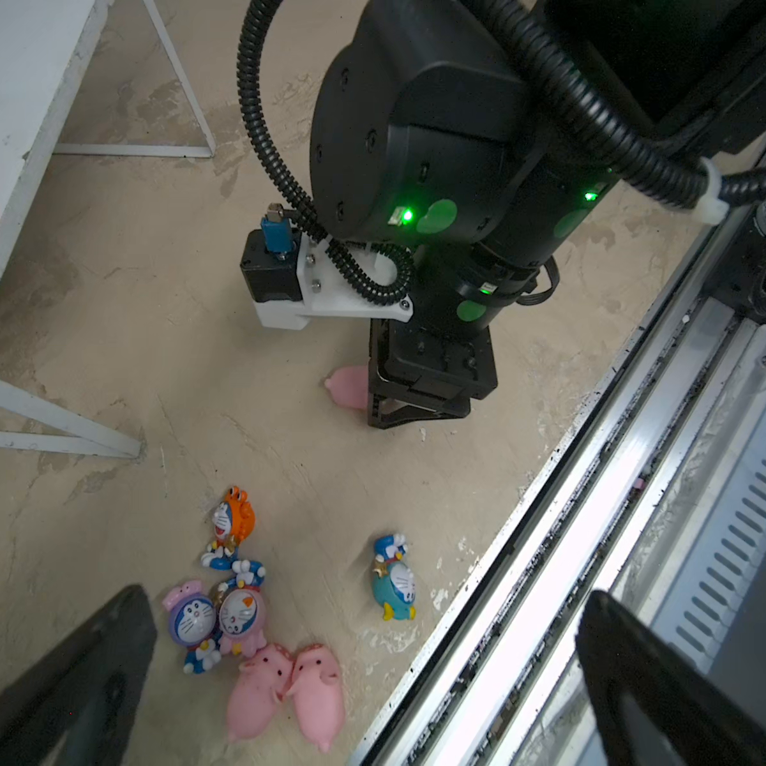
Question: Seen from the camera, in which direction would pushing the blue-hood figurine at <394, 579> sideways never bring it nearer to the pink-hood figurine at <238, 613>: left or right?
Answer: Right

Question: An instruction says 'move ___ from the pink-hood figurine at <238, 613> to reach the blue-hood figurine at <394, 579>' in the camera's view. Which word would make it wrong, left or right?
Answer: Left

